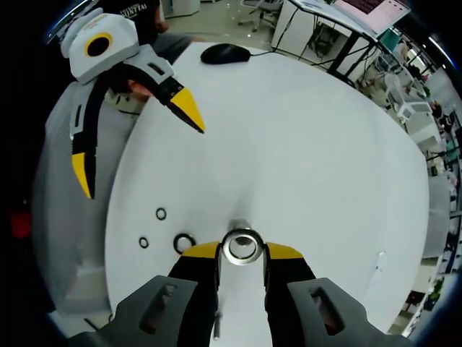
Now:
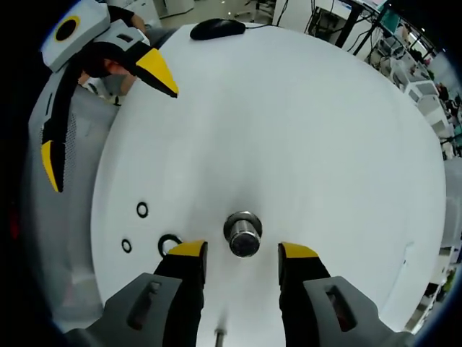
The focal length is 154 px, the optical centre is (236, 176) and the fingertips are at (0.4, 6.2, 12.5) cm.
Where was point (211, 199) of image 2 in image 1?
[218, 207]
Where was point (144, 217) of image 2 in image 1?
[162, 219]
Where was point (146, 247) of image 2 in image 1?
[163, 244]
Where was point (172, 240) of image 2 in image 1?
[186, 238]
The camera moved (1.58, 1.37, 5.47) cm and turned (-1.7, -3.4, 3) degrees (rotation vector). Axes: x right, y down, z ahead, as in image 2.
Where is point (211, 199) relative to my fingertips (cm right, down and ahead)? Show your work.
Match in image 1: (218, 207)
Lens distortion: small
Without the rotation = (218, 207) rotated by (1.7, 3.4, -3) degrees = (229, 203)
Parallax in x = 229 - 211 = 18 px
Pixels from centre = 229 - 236 = -7 px
Depth = (focal length × move right - pixels from centre × move ahead) / parallax = (154 × 1.58 - (-7) × 5.47) / 18 = (243.32 - (-38.29)) / 18 = 281.61 / 18 = 15.6 cm
Right of the camera = (x - centre x) × depth / focal length = (211 - 236) × 15.6 / 154 = -2.5 cm
Down from the camera = (y - centre y) × depth / focal length = (199 - 176) × 15.6 / 154 = 2.3 cm
Offset = (right, down, depth) - fingertips = (-2.5, 2.3, 15.6) - (0.4, 6.2, 12.5) = (-2.9, -3.9, 3.1) cm
If I closed now, would that point be between the fingertips? no
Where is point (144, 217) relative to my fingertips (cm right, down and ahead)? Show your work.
Match in image 1: (162, 219)
Lens distortion: too large to triangulate
Depth by eye ≈ 15.3 cm
Right of the camera ≈ -10.9 cm
Down from the camera ≈ 4.8 cm
Offset = (right, down, depth) - fingertips = (-10.9, 4.8, 15.3) - (0.4, 6.2, 12.5) = (-11.3, -1.4, 2.8) cm
If I closed now, would that point be between the fingertips? no
